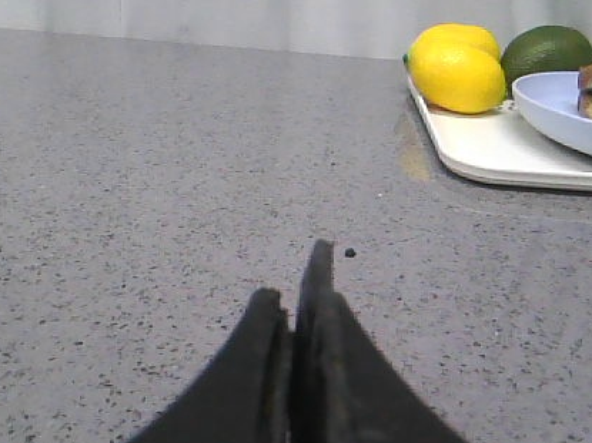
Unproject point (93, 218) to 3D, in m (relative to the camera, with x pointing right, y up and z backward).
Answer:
(-0.103, 0.002, -0.360)

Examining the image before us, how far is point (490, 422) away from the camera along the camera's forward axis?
23.9 cm

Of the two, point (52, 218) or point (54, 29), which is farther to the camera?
point (54, 29)

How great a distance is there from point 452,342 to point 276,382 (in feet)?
0.627

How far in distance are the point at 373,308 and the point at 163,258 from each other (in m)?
0.100

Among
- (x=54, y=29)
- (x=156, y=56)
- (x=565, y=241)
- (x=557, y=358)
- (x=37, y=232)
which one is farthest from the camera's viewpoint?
(x=54, y=29)

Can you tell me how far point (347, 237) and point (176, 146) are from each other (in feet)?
0.540

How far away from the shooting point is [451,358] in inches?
10.60

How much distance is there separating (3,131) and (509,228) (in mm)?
330

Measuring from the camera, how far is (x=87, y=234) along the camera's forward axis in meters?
0.344

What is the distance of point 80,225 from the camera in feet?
1.157

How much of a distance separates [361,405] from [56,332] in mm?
212

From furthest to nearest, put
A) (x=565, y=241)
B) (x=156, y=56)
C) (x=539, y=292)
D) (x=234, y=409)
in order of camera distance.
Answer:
(x=156, y=56) → (x=565, y=241) → (x=539, y=292) → (x=234, y=409)

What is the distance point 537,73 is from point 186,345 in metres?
0.448

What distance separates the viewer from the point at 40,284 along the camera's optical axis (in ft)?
0.987

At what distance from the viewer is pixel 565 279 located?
1.081 feet

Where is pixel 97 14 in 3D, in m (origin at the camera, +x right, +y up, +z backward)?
(-0.215, 0.225, -0.754)

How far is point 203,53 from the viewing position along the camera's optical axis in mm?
727

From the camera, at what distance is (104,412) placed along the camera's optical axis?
0.233 metres

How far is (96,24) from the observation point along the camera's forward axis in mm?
760

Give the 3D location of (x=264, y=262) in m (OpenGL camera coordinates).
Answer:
(-0.015, -0.019, -0.328)

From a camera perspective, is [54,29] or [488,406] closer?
[488,406]

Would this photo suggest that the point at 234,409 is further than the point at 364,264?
No
